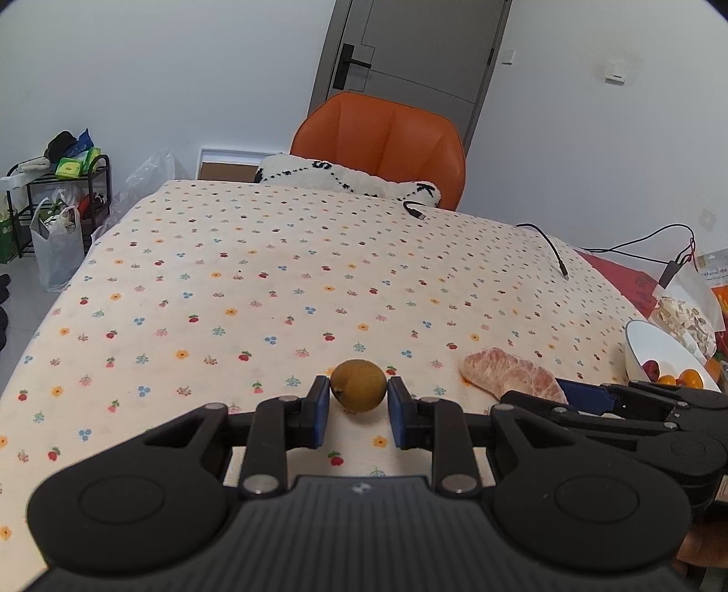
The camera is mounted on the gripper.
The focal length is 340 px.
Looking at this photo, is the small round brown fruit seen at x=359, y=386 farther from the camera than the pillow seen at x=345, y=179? No
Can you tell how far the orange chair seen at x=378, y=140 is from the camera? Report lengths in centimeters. The camera is 88.9 centimeters from the orange chair seen at x=378, y=140.
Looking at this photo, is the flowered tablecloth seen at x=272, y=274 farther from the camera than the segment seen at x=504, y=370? Yes
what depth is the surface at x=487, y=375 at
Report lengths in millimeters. I'd say 208 millimeters.
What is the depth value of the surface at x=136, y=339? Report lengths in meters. Looks like 0.173 meters.
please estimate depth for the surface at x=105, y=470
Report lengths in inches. The surface at x=105, y=470 sits about 2.0 inches away.
